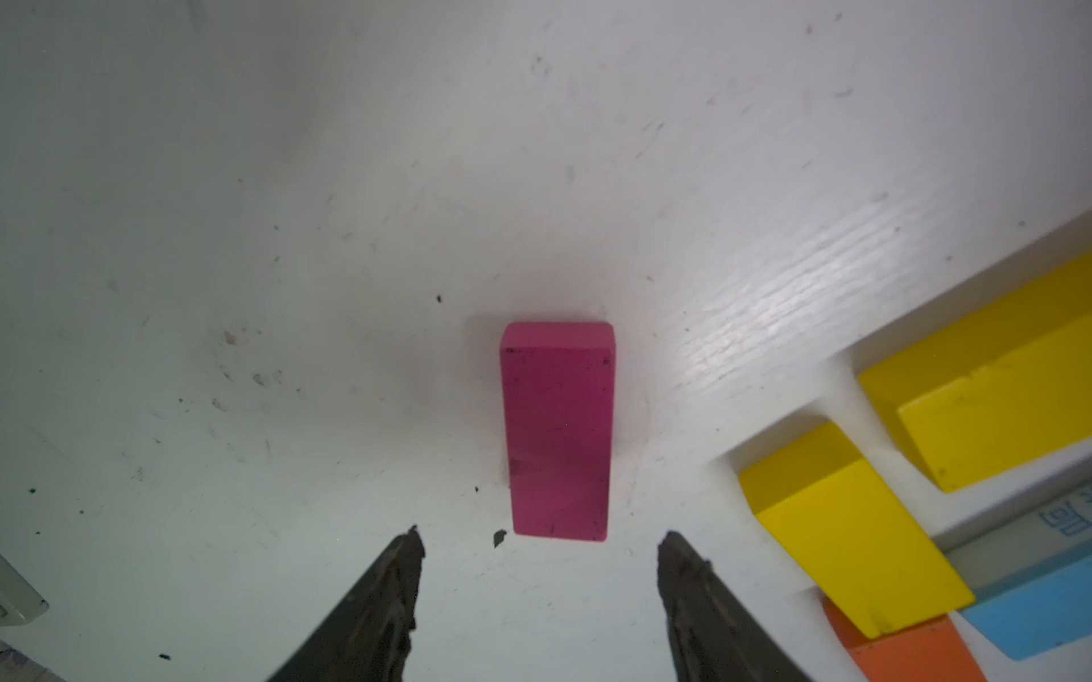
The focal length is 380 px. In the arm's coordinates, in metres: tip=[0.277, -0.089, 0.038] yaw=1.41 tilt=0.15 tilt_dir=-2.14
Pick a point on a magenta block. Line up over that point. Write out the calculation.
Magenta block: at (555, 432)
Where the gripper would land: (548, 499)
Gap right in the picture ≈ 0.001 m
Gap up in the picture ≈ 0.023 m
Picture right, in the arm's axes = (cos(yaw), sin(yaw)) = (cos(1.41), sin(1.41)) = (0.160, 0.987)
Picture up, in the arm's axes = (-sin(yaw), cos(yaw)) = (-0.987, 0.160)
Move = gap right * picture right + gap up * picture up = 0.001 * (0.160, 0.987) + 0.023 * (-0.987, 0.160) = (-0.023, 0.005) m
New position = tip + move = (0.277, -0.089) + (-0.023, 0.005) = (0.254, -0.084) m
Distance to move = sqrt((-0.023)^2 + 0.005^2) = 0.024 m
Lined up already (within 0.02 m)? 0.024 >= 0.02, so no
